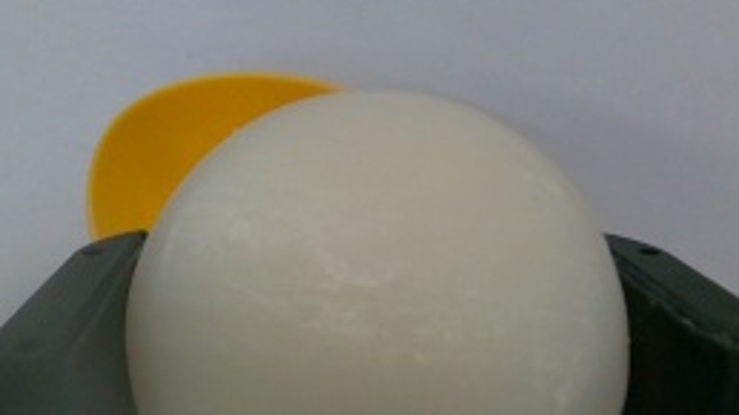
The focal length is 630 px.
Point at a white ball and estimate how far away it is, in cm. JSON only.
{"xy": [379, 359], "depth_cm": 7.0}
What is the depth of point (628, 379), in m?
0.084
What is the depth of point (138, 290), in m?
0.082
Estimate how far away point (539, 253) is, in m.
0.075
